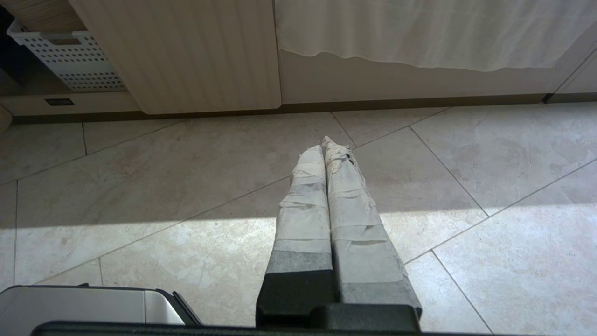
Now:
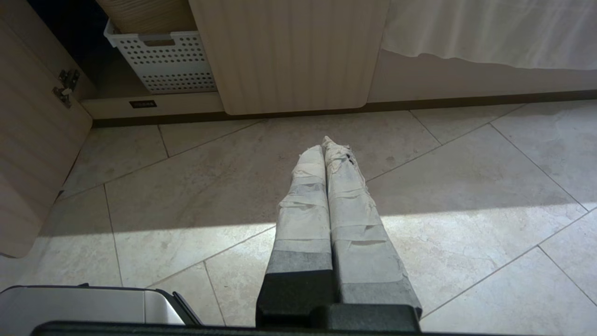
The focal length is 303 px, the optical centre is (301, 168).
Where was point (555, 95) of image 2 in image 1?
[477, 100]
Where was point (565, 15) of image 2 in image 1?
[457, 20]
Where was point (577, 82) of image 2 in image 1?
[494, 87]
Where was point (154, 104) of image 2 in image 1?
[70, 102]
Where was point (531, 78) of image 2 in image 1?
[446, 81]
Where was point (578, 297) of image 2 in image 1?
[460, 302]
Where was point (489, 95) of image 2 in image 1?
[408, 98]
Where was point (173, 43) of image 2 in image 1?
[79, 42]
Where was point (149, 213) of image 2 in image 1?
[56, 209]
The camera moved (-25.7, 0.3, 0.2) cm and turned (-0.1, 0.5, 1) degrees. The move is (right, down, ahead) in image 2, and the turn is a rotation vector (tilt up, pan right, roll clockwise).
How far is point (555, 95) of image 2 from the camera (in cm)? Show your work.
Same point in image 1: (477, 100)
Lens distortion: small
Without the rotation = (477, 100) rotated by (0.1, -0.5, -1) degrees = (472, 97)
Disparity in x = 472 - 555 = -83 px
Pixels from centre = 472 - 301 = 171 px
Depth = (focal length * move right - pixels from centre * move ahead) / disparity = (303 * (-25.7) - 171 * 0.2) / (-83) = (-7787.1 - 34.2) / (-83) = -7821.3 / (-83) = 94.2 cm
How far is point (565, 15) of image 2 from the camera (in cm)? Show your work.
Same point in image 1: (457, 20)
Lens distortion: small
Without the rotation = (457, 20) rotated by (0.1, -0.5, -1) degrees = (451, 17)
Disparity in x = 451 - 565 = -114 px
Pixels from centre = 451 - 301 = 150 px
Depth = (focal length * move right - pixels from centre * move ahead) / disparity = (303 * (-25.7) - 150 * 0.2) / (-114) = (-7787.1 - 30) / (-114) = -7817.1 / (-114) = 68.6 cm
